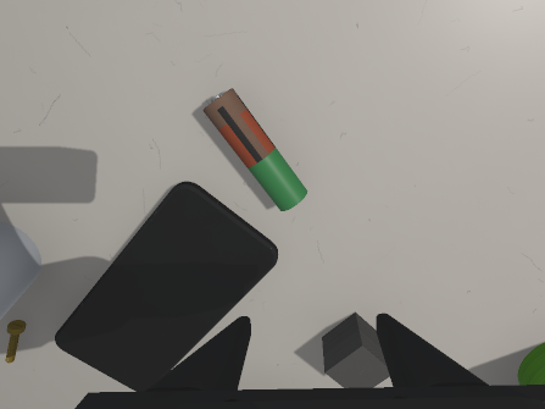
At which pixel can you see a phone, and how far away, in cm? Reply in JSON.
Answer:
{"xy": [167, 288], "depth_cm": 22.6}

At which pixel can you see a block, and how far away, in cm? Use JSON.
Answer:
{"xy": [354, 354], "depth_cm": 20.9}

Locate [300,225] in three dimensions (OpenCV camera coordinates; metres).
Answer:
(0.017, 0.012, 0.213)

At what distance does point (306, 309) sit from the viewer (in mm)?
236

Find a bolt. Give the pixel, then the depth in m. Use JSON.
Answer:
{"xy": [14, 338], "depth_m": 0.251}

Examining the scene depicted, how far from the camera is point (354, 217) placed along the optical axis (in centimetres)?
20.9

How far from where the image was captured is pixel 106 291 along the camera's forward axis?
0.230 meters

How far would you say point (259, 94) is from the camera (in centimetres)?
18.7

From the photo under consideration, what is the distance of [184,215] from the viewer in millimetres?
207

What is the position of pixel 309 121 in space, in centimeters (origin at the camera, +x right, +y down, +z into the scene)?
(2.0, -4.3, 19.0)

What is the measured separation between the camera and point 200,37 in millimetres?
179

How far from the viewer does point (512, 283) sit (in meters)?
0.218

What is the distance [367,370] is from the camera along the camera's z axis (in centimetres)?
21.3

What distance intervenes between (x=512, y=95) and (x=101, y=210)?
0.232 m

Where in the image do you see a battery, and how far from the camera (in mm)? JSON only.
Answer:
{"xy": [255, 149], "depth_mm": 179}
